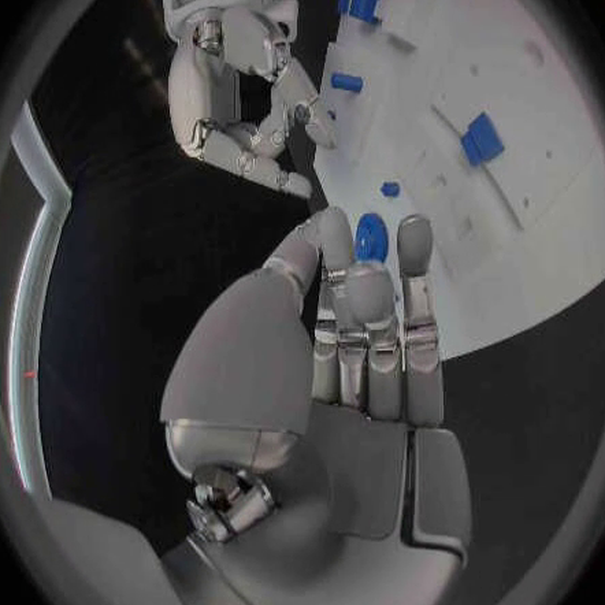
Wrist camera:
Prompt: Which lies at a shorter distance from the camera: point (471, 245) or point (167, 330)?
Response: point (471, 245)

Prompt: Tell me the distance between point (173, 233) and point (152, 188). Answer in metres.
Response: 0.362

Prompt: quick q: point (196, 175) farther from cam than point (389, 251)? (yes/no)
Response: Yes

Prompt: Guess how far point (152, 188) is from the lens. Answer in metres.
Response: 0.748

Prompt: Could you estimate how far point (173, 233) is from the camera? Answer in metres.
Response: 0.690

